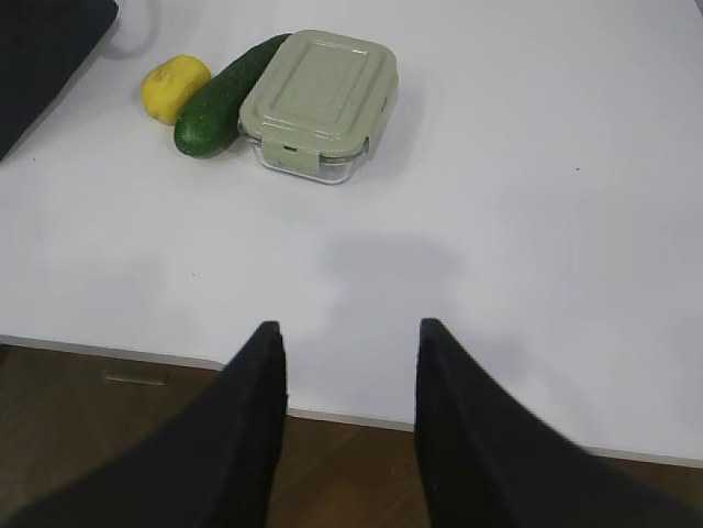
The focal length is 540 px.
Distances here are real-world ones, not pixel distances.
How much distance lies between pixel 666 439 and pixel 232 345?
28.7cm

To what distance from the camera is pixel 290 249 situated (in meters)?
0.41

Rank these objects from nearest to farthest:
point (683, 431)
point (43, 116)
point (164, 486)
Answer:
1. point (164, 486)
2. point (683, 431)
3. point (43, 116)

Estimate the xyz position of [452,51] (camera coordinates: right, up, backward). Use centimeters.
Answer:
(10.3, 20.3, -56.9)

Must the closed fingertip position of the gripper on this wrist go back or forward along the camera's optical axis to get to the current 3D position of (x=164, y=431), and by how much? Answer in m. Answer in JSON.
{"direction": "back", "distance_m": 0.044}

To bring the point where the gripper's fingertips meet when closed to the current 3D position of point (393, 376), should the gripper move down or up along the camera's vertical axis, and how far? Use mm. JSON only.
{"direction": "down", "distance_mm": 63}

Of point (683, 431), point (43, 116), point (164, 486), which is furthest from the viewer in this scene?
point (43, 116)

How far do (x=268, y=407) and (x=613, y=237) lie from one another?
0.41 meters

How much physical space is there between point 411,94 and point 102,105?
0.29 meters

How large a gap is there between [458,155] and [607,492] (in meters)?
0.44

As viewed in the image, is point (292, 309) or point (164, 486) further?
point (292, 309)

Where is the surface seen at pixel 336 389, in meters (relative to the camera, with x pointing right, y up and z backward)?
(-0.011, -0.095, -0.352)

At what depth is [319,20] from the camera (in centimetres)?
58.9

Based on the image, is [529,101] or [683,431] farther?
[529,101]

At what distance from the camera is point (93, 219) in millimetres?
422

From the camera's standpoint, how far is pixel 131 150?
1.529 ft

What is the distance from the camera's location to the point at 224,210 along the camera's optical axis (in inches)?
17.04

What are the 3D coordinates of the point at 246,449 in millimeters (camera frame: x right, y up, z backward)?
(-16, -30, -80)

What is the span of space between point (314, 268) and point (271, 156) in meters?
0.09

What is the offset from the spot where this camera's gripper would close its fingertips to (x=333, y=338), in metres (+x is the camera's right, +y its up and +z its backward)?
(-0.013, -0.040, -0.252)

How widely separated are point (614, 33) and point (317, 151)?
40.7 cm

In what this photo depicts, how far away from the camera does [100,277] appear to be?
39.3 centimetres

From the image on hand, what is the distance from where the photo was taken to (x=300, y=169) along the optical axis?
423 millimetres

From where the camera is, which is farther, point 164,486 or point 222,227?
point 222,227

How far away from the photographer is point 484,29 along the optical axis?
594 millimetres

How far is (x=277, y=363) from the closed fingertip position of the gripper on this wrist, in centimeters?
2.2

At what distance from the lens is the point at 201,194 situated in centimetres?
44.1
